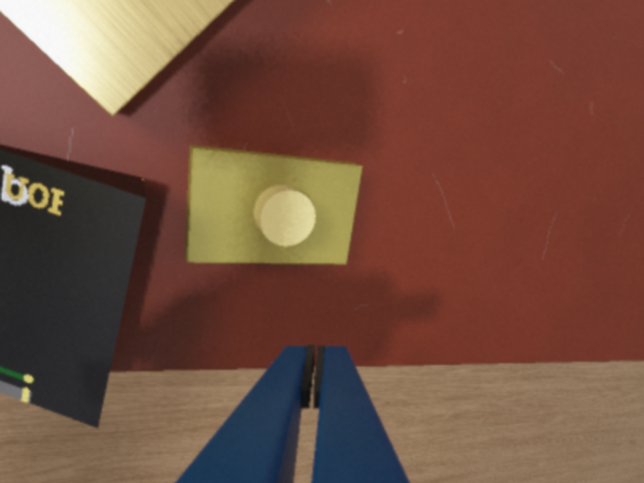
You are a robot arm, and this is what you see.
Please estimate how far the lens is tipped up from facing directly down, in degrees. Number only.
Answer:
28
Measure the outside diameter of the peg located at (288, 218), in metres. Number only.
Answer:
0.021
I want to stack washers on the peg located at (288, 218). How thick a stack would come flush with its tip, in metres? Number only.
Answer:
0.011
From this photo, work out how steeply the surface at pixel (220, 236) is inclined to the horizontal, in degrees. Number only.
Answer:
0
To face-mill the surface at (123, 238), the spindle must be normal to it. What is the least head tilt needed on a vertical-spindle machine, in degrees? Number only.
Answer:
31
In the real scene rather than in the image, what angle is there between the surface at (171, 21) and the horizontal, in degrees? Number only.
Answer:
0
